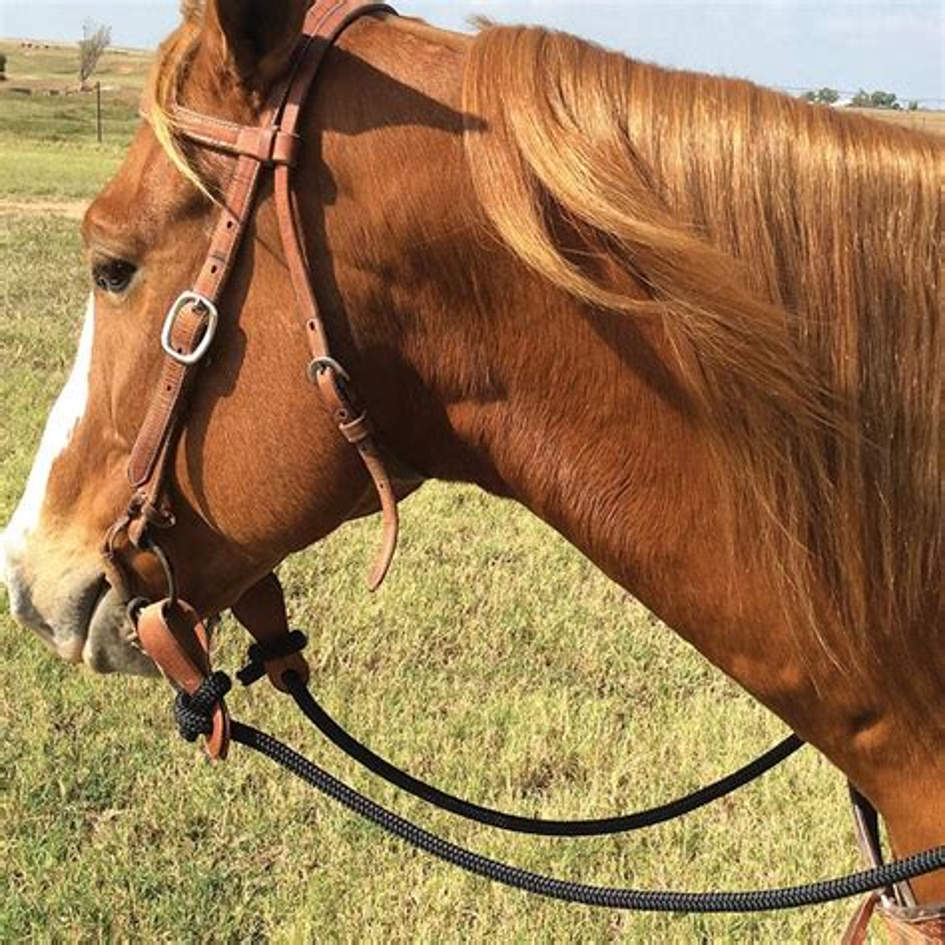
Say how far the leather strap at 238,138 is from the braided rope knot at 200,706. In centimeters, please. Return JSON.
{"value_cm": 42.0}
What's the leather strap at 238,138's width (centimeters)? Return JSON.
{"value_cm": 1.8}
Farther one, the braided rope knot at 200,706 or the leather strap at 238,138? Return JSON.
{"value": "braided rope knot"}
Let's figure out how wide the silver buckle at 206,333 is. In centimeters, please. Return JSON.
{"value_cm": 3.4}
